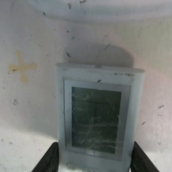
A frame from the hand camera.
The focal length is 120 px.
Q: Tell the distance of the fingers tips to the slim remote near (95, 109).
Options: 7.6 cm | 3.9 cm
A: 3.9 cm
